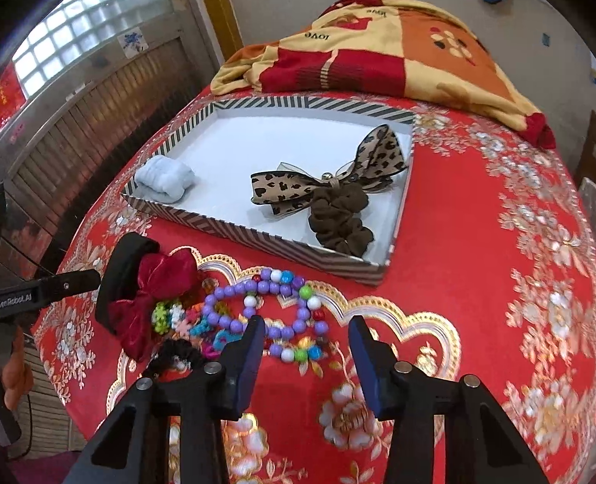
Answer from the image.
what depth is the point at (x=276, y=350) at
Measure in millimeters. 150 millimeters
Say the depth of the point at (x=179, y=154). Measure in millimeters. 325 millimeters
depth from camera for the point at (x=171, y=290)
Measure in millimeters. 167 millimeters
